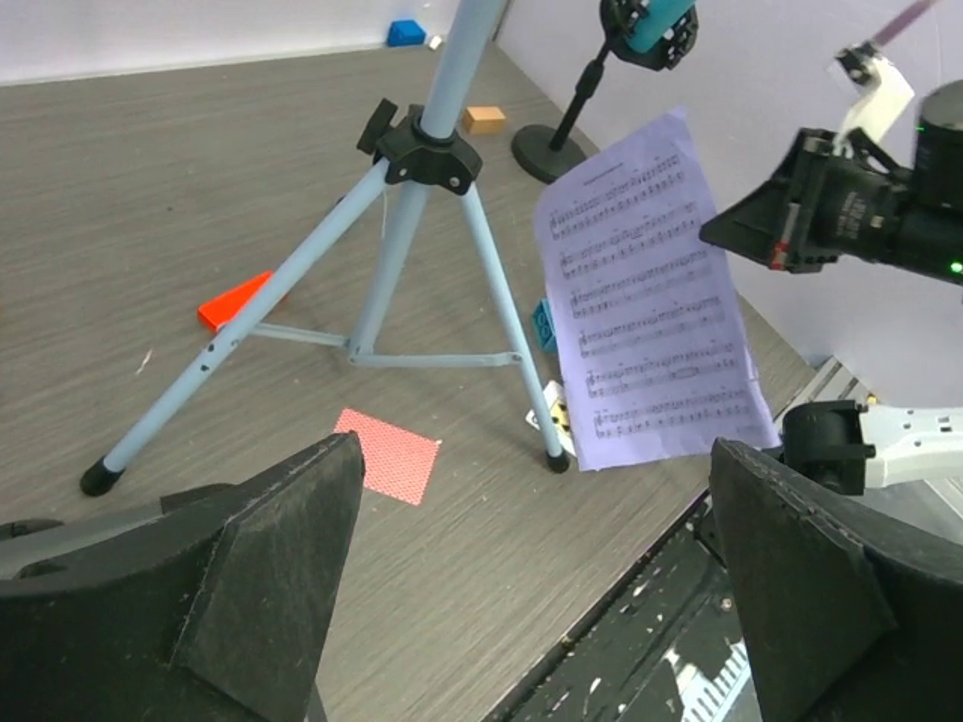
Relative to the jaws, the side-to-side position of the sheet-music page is 9.4cm right.
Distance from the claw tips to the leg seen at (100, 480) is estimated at 41.6cm.
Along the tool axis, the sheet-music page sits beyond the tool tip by 33.2cm.
